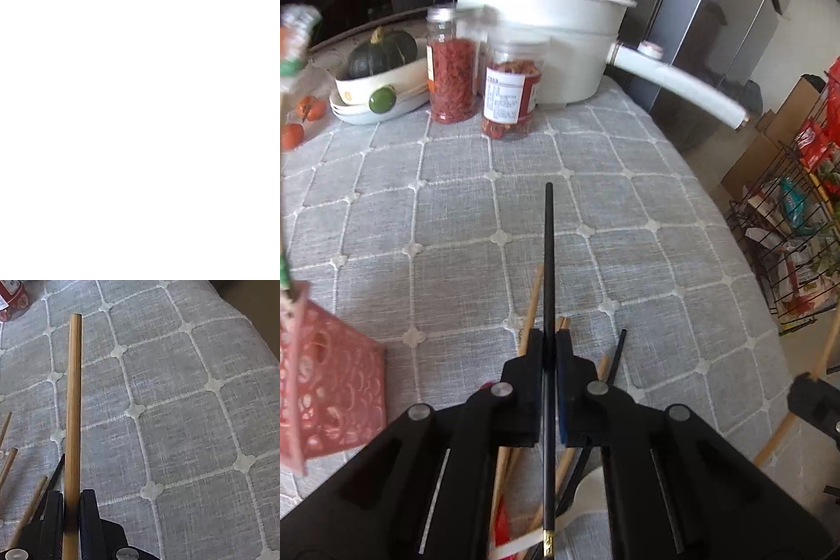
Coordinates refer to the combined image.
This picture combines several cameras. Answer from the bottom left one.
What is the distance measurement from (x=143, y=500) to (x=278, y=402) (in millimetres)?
131

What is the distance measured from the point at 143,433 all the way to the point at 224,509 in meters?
0.09

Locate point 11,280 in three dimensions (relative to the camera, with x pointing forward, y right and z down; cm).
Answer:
(31.3, -15.2, -17.9)

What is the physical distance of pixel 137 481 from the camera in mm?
218

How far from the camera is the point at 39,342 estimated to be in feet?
1.03

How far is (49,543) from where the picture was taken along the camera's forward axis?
0.255ft

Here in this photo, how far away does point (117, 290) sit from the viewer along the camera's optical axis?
1.044ft

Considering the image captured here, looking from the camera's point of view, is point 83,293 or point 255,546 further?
point 83,293

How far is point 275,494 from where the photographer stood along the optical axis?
18.6cm

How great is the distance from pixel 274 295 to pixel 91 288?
52.8 centimetres

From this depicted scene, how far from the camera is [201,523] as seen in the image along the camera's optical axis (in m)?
0.19

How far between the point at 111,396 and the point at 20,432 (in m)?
0.10

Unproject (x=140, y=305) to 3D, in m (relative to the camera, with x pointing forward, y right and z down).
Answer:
(0.299, 0.005, -0.122)

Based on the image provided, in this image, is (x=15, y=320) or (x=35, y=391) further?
(x=15, y=320)

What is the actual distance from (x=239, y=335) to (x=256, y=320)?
43.2 centimetres

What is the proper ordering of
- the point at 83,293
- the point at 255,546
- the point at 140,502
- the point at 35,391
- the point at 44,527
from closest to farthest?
1. the point at 44,527
2. the point at 255,546
3. the point at 140,502
4. the point at 35,391
5. the point at 83,293

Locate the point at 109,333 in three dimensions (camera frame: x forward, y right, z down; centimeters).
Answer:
(29.3, -2.9, -9.0)

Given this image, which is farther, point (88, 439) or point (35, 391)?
point (35, 391)

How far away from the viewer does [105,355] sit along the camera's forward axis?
282mm

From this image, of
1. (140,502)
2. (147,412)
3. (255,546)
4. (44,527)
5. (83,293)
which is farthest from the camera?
(83,293)

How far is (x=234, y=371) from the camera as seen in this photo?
23.8 centimetres

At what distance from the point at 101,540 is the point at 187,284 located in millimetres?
284

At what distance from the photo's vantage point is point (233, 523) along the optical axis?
186 millimetres
